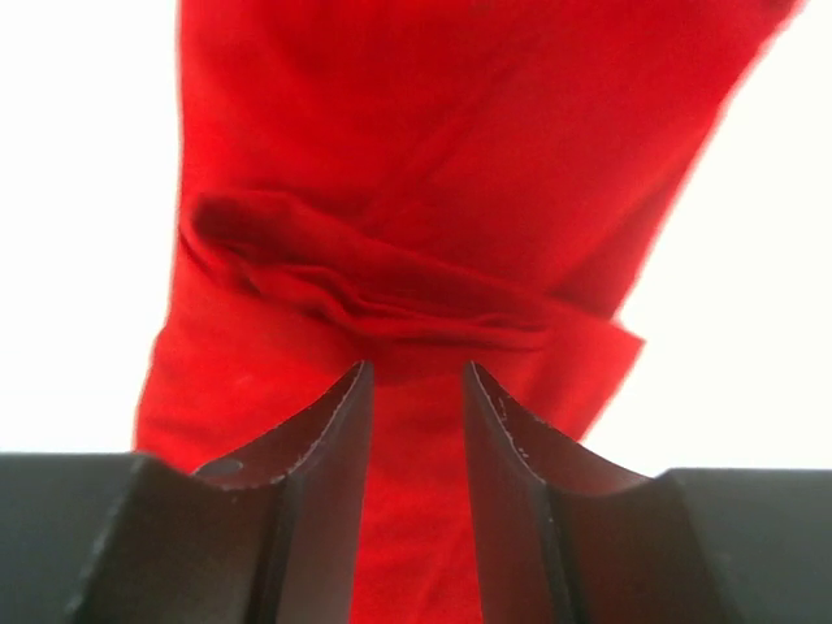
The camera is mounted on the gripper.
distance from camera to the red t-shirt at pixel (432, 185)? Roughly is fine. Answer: 18 cm
